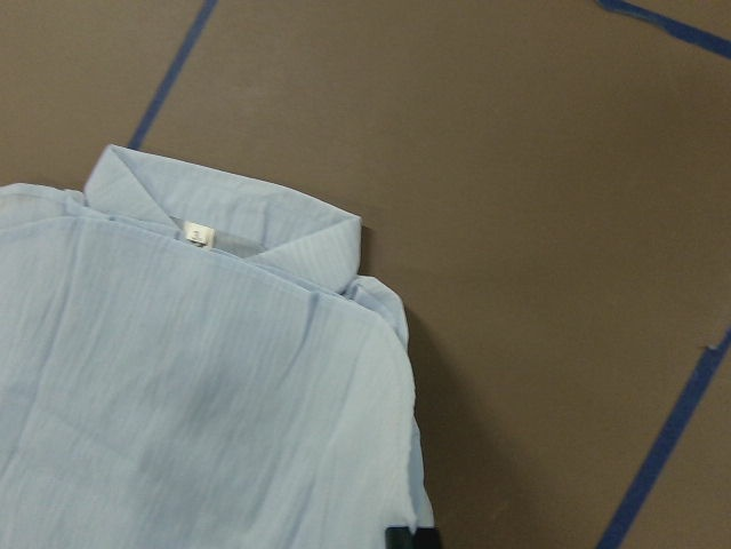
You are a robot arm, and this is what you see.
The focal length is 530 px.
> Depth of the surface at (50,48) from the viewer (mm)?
417 mm.
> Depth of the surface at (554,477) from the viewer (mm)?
299 mm.
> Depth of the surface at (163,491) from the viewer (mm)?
346 mm.
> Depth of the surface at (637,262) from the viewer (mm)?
304 mm.
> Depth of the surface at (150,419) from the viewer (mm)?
358 mm.
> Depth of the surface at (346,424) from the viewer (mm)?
316 mm.
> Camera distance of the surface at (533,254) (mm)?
318 mm.
